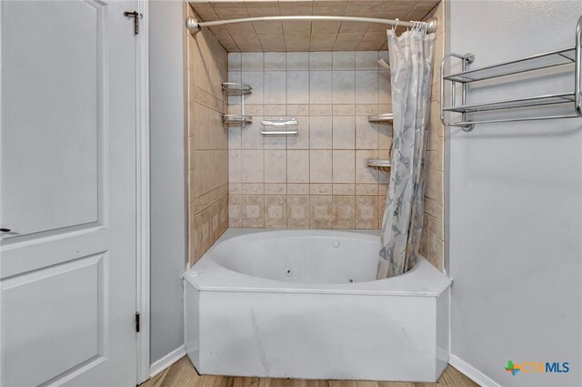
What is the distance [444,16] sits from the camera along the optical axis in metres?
1.76

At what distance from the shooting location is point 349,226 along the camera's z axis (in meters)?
2.73

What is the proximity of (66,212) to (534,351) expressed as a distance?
1.93m

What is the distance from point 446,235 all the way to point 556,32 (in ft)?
3.26

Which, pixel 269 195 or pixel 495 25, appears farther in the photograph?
pixel 269 195

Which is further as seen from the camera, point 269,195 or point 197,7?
point 269,195

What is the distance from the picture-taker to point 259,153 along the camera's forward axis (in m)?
2.73

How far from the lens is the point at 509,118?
141 centimetres

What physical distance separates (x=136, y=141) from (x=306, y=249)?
142cm

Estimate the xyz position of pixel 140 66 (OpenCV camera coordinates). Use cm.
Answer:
(-70, -59, 154)

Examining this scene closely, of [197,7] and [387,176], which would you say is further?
[387,176]

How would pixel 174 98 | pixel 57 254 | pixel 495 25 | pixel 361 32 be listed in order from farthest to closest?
pixel 361 32 > pixel 174 98 > pixel 495 25 > pixel 57 254

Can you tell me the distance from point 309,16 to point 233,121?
1025mm

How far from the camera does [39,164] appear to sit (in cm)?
116

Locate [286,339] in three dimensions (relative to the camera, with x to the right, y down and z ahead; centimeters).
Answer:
(-2, 70, 159)

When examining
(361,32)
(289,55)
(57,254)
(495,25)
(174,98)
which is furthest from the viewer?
(289,55)

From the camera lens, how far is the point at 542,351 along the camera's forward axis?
1.30 m

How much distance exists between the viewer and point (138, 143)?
1546mm

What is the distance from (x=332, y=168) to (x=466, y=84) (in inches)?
49.4

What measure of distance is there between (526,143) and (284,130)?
66.8 inches

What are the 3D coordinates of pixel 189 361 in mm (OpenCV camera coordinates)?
(-536, 885, 1747)

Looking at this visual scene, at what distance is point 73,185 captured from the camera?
1282 millimetres

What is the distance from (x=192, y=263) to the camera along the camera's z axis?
6.20 feet
